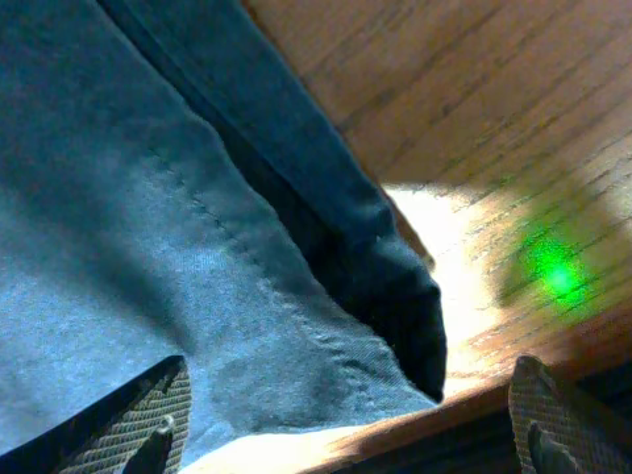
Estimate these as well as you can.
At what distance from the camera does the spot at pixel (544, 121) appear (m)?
0.070 m.

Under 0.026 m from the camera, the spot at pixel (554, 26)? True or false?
False.

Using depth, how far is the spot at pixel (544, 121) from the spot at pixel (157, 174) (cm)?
6.5 cm.

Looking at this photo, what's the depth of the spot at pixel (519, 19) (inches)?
2.3 in.

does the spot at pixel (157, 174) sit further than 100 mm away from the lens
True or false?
False.

